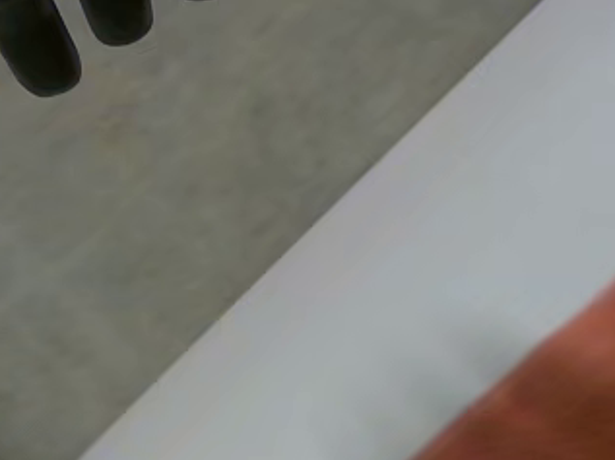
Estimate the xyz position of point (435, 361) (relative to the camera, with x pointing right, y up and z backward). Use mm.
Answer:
(58, -59, -337)

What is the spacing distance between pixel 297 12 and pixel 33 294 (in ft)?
0.995

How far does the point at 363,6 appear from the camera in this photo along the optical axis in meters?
0.611

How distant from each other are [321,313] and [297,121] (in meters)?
0.199

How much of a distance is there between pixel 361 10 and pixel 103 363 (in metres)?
0.356

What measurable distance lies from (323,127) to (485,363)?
13.81 inches

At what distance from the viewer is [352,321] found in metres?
0.434

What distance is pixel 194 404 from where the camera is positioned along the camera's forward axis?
531 millimetres

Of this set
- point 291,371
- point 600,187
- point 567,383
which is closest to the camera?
point 567,383

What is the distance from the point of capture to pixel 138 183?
0.607 metres

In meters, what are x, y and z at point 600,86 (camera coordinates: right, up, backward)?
(0.164, 0.080, -0.421)

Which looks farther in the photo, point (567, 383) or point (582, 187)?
point (582, 187)

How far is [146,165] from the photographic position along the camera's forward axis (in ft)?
1.986

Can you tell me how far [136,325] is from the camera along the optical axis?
24.85 inches

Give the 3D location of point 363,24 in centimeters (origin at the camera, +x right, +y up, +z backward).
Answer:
(4.5, 16.4, -61.4)

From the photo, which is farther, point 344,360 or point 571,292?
point 344,360

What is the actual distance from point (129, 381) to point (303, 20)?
32.8cm

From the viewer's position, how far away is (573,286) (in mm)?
304

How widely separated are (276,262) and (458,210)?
0.228m

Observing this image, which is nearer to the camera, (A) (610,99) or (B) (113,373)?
(A) (610,99)

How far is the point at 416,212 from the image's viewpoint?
1.601 ft

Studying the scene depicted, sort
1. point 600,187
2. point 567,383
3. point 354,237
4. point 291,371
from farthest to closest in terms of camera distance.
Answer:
point 354,237
point 291,371
point 600,187
point 567,383

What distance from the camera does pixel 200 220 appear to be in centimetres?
62.3
